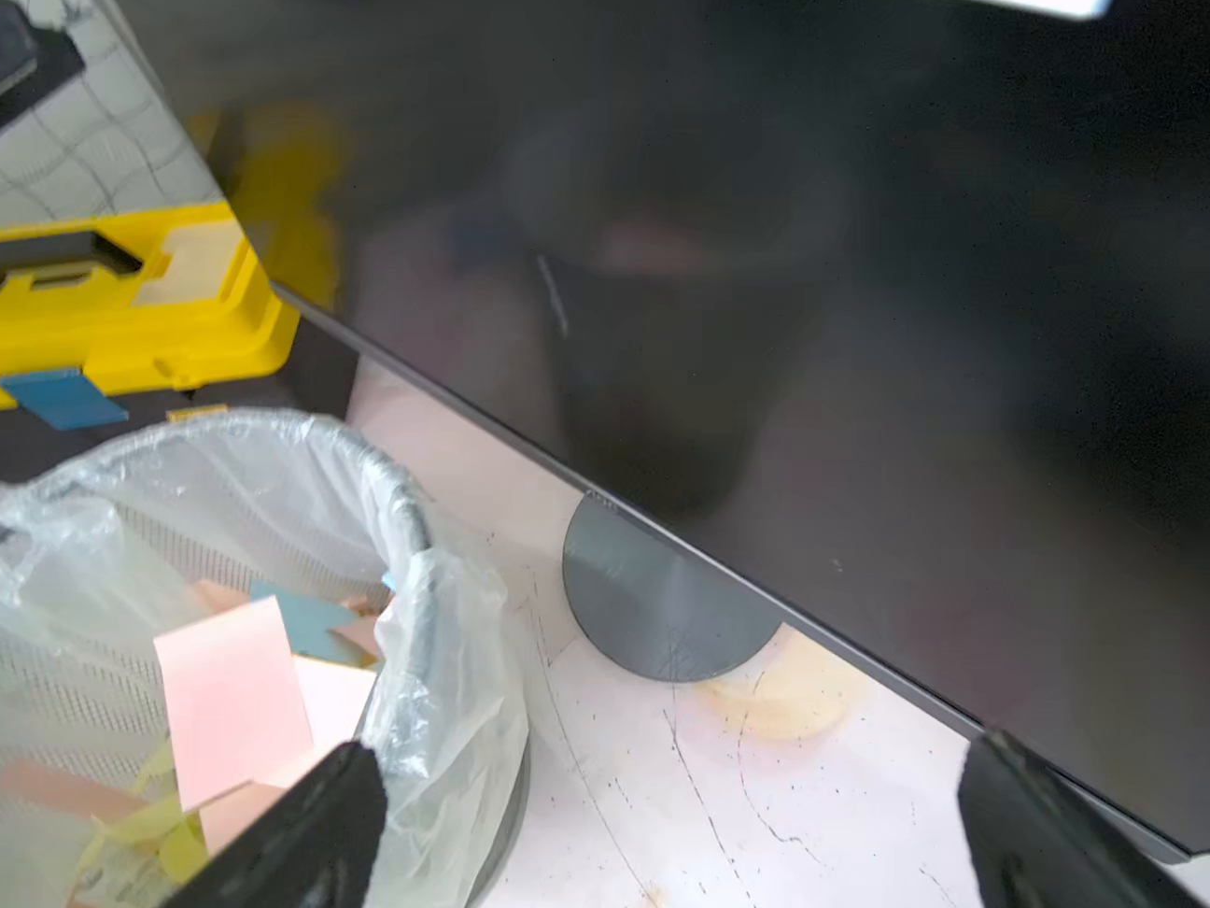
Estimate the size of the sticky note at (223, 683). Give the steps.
Actual span ≈ 7.4 cm
Edges: (207, 619), (249, 779)
Apparent span = √((249 − 207)² + (779 − 619)²) = 165 px
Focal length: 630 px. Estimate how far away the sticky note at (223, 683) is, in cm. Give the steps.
Depth = focal length × actual span / apparent span = 630 × 7.4 / 165 = 28.3 cm
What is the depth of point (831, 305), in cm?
18.8
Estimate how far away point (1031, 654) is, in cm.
23.9
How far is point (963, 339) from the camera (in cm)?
17.0
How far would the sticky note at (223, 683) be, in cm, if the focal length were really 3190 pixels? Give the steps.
Depth = focal length × actual span / apparent span = 3190 × 7.4 / 165 = 143.1 cm
